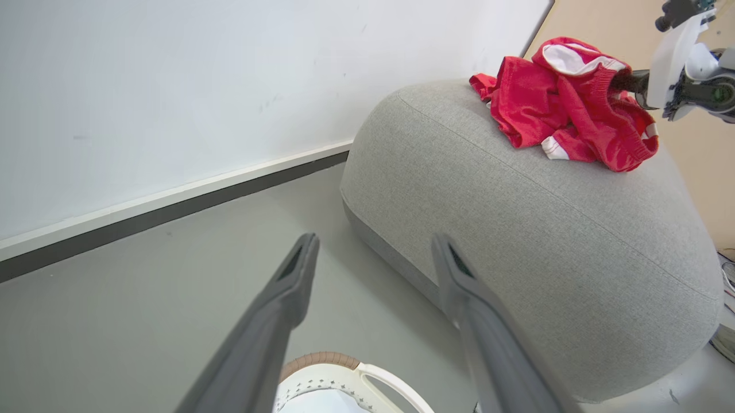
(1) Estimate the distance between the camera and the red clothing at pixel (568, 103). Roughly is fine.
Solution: around 0.36m
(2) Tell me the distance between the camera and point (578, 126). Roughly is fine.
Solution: around 0.35m
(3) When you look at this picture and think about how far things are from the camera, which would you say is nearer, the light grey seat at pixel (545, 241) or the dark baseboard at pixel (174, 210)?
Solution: the light grey seat
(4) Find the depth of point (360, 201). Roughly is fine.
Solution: around 0.51m
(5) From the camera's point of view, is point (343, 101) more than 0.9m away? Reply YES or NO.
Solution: NO
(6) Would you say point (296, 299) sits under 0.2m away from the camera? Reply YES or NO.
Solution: YES
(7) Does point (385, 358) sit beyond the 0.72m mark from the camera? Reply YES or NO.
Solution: NO
